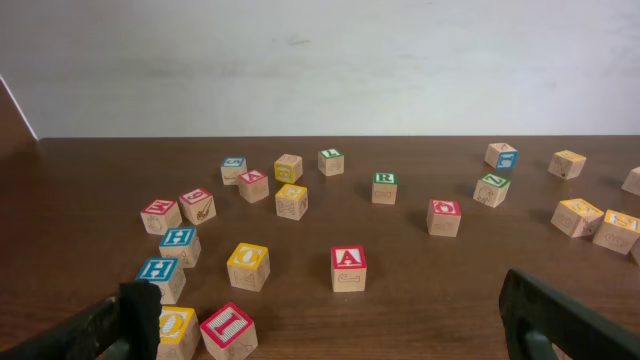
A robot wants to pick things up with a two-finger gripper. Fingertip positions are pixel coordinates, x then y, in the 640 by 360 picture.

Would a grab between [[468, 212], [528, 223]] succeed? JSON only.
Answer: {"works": false, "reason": "misses"}

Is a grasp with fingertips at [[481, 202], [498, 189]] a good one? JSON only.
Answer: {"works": true}

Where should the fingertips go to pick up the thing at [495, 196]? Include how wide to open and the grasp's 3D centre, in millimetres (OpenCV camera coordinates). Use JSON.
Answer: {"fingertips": [[469, 187], [511, 205]], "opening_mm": 56, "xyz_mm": [226, 20, 432]}

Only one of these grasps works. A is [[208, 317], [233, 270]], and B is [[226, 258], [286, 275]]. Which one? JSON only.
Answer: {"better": "B", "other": "finger_hits_object"}

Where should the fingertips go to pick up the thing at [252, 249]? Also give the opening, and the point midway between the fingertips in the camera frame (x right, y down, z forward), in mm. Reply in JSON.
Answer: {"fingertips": [[222, 266], [285, 272]], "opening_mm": 65, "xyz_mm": [-67, 88, 324]}

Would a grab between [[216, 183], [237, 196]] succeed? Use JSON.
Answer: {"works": false, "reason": "finger_hits_object"}

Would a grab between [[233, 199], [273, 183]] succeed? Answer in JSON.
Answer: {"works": true}

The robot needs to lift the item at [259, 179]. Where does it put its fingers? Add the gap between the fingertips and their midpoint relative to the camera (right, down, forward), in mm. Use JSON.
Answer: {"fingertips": [[237, 199], [270, 184]], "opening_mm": 54, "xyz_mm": [-90, 15, 447]}

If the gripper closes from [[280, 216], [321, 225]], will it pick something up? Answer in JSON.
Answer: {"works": false, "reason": "finger_hits_object"}

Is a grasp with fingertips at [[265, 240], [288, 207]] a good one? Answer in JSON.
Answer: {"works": false, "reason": "finger_hits_object"}

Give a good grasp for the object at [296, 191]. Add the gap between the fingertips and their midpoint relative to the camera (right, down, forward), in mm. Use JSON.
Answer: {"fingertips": [[274, 204], [311, 212]], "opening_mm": 53, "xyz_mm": [-35, 35, 413]}

